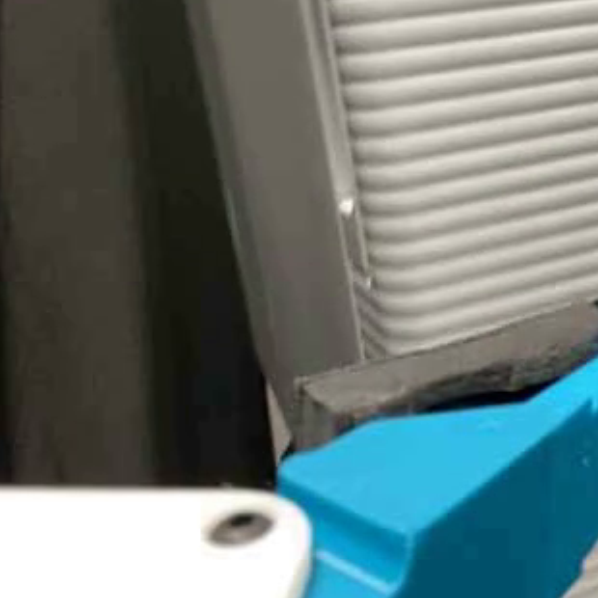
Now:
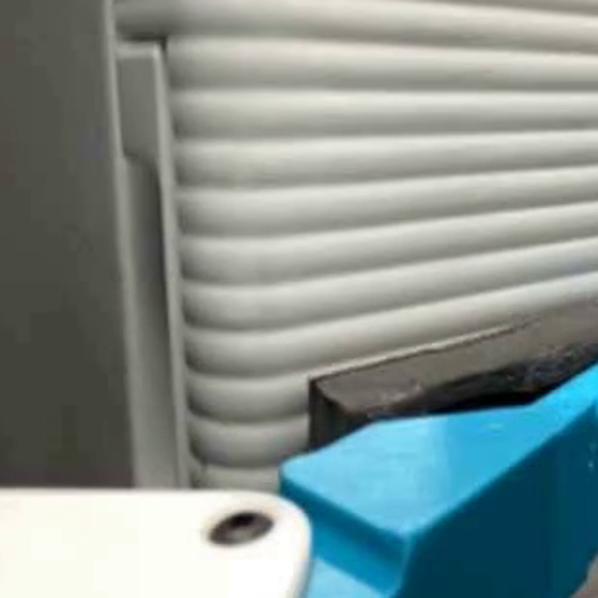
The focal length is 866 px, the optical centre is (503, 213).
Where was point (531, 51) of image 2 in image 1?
out of view
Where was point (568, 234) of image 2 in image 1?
out of view
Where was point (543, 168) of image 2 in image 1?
out of view
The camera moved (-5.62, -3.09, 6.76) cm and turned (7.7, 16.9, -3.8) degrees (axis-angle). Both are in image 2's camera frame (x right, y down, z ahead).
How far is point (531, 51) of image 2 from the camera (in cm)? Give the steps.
Match in image 1: out of view, so can't triangulate
Depth by eye ≈ 16.0 cm
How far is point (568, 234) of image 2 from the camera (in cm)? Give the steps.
Match in image 1: out of view, so can't triangulate
Depth by eye ≈ 17.1 cm
